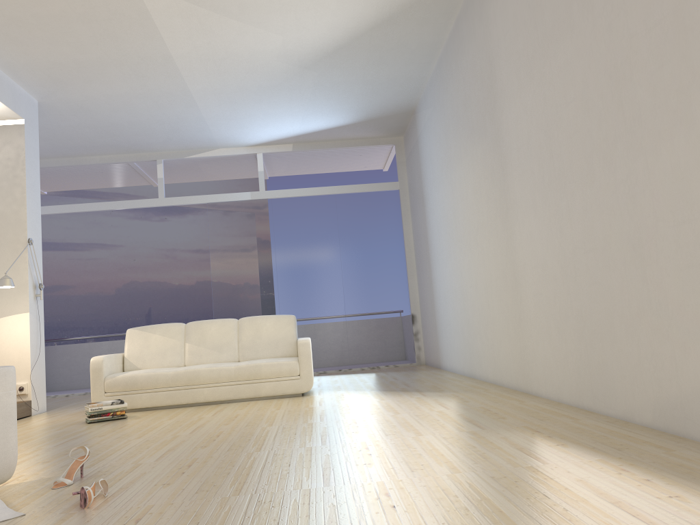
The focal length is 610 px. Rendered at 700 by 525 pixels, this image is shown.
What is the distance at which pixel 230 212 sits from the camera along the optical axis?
935cm

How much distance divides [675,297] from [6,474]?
3097mm

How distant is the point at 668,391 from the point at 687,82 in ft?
4.56

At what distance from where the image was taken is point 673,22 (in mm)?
2583

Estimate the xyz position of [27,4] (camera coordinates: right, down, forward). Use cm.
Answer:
(-274, -219, 515)

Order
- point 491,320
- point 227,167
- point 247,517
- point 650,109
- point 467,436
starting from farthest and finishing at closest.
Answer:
point 227,167 > point 491,320 > point 467,436 > point 650,109 > point 247,517

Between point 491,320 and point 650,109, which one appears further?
point 491,320

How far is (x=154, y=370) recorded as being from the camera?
5999mm

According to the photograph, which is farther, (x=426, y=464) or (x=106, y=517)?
(x=426, y=464)

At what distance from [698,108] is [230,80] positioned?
5.52 meters

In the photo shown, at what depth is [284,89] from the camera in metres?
7.37

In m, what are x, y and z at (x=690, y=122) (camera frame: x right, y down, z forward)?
(1.42, -0.58, 2.53)

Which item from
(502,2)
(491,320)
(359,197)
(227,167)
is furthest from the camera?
(227,167)

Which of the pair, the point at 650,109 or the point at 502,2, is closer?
the point at 650,109

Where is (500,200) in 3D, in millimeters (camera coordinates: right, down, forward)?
(1254, -517, 5068)

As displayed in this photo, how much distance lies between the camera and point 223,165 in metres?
10.1

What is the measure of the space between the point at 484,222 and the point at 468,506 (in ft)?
12.6

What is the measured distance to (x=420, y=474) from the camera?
97.8 inches

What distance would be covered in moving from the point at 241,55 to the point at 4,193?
9.85 feet

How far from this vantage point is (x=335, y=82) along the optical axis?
7.30 metres

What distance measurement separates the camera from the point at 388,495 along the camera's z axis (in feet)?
7.25

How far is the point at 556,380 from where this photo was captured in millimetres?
4169

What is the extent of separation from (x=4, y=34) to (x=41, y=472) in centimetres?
428
